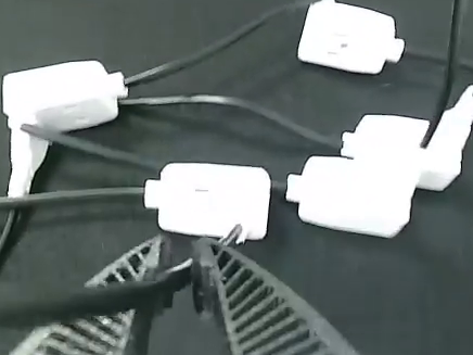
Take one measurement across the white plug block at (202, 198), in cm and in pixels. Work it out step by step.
Real size ≈ 5.6 cm
Opposite edges: (144, 194), (268, 204)
Apparent size = √((268 - 144)² + (204 - 194)²) = 124 px
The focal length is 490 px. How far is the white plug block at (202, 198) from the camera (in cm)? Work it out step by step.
Depth = focal length · real size / apparent size = 490 · 5.6 / 124 = 22.1 cm
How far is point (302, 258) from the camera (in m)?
0.231
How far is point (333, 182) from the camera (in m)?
0.228
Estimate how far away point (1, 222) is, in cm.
23.0
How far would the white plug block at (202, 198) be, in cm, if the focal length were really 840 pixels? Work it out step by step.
Depth = focal length · real size / apparent size = 840 · 5.6 / 124 = 37.9 cm
